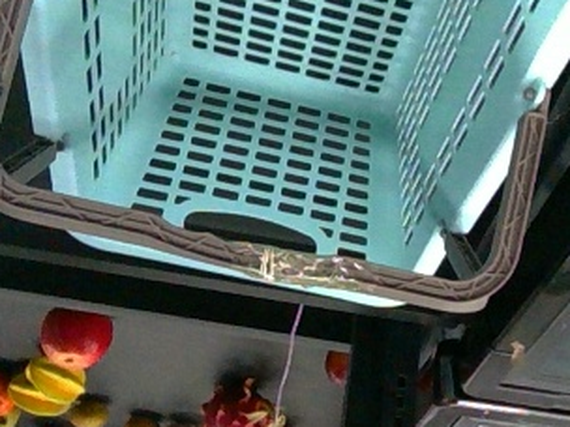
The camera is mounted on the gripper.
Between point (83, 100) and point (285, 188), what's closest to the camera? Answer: point (83, 100)
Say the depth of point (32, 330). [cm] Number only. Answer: 123.0
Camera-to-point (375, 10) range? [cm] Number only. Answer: 62.8
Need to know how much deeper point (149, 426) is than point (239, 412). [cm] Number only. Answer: 22.5
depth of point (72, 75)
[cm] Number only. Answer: 49.4
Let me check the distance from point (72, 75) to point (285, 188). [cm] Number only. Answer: 22.3
